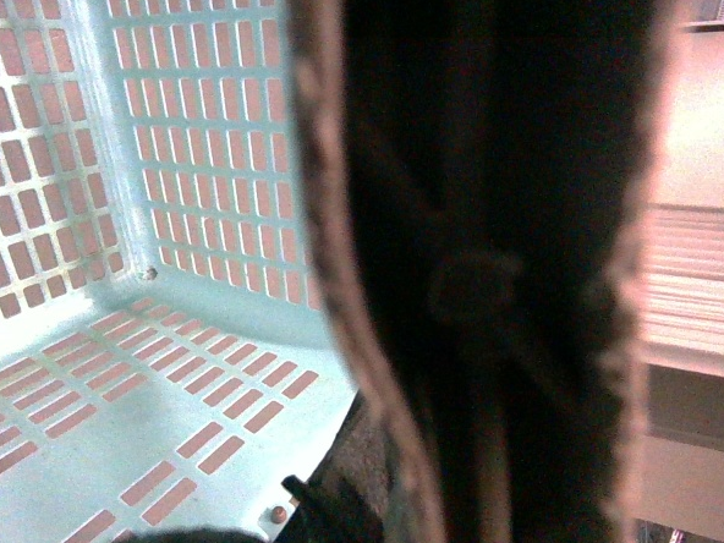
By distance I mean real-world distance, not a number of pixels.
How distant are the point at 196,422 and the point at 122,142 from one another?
6.78 inches

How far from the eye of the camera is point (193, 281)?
312mm

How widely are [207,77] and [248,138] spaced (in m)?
0.038

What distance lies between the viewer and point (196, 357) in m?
0.272

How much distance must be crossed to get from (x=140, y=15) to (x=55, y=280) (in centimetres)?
16.0

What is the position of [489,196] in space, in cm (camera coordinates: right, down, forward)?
(1.9, -1.1, 7.4)

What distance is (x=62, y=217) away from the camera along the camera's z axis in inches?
11.15

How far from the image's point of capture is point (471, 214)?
0.075 meters

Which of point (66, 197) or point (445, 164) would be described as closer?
point (445, 164)

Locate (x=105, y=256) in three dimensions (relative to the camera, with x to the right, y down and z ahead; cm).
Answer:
(-16.2, -1.0, 30.6)

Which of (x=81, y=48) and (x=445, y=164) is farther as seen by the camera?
(x=81, y=48)

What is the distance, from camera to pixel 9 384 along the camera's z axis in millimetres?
255

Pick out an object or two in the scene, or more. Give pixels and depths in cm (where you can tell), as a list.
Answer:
- basket [149,378]: 25.8 cm
- dark handle [504,253]

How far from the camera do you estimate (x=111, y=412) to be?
0.782 ft

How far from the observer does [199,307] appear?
303 mm

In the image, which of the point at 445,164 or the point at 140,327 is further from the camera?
the point at 140,327

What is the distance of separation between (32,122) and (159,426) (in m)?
0.176

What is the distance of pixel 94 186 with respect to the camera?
290 millimetres
